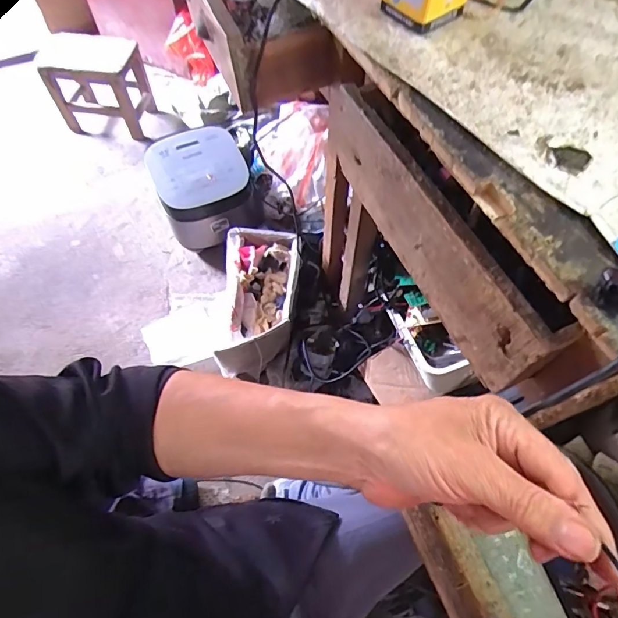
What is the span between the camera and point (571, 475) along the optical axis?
22.6 centimetres

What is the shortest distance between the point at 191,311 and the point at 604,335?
3.443 feet

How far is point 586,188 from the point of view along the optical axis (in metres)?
0.366

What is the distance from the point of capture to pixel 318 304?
118.0cm

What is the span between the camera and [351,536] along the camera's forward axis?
51.8cm

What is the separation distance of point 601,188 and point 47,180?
151.7cm

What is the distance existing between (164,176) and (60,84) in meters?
0.474

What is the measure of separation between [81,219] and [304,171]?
0.702 meters

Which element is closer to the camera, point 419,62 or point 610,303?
point 610,303

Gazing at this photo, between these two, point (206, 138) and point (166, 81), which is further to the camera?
point (166, 81)

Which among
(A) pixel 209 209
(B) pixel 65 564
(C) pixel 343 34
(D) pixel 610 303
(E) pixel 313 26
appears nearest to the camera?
(B) pixel 65 564

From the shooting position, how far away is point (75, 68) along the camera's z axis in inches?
46.11

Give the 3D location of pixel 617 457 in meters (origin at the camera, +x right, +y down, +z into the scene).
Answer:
(0.282, 0.135, 0.406)

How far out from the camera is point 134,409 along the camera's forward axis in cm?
33.1

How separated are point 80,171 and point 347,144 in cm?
112.8

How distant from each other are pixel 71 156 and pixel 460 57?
1302 mm

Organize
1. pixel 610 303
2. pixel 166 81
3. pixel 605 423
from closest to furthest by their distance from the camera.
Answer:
pixel 610 303, pixel 605 423, pixel 166 81

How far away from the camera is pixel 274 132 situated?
48.61 inches

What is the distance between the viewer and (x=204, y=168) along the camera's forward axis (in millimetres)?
1142

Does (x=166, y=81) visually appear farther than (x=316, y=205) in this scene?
Yes

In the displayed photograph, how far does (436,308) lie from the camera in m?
0.530

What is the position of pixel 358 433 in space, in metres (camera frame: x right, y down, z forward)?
(0.029, 0.073, 0.259)

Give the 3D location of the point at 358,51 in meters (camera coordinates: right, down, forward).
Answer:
(0.053, -0.273, 0.460)
